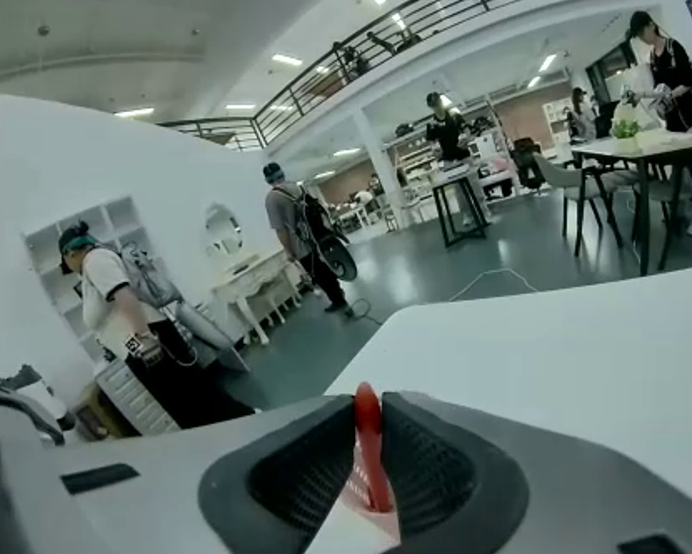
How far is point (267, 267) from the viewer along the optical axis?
2874 millimetres

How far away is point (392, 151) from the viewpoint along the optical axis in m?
4.24

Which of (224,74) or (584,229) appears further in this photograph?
(224,74)

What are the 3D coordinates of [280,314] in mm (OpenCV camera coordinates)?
(-815, 469, 3130)

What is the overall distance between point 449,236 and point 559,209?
1.38 m

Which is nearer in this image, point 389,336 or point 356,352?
point 389,336

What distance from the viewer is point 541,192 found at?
10.125ft

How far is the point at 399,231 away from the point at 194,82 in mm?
5878

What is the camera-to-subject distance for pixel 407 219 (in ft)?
14.61

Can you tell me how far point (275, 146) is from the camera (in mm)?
4737

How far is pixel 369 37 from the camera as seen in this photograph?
3397 millimetres

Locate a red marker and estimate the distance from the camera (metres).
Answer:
[366, 444], 0.103 metres

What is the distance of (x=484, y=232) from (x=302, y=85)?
14.319 ft

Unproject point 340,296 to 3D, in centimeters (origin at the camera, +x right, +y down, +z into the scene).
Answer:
(-5.3, 19.7, 259.2)

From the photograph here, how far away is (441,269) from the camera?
2.37m

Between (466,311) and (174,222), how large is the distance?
2747 mm

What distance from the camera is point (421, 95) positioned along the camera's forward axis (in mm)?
3871

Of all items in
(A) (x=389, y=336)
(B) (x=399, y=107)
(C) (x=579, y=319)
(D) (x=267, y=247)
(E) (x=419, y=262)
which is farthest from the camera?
(B) (x=399, y=107)
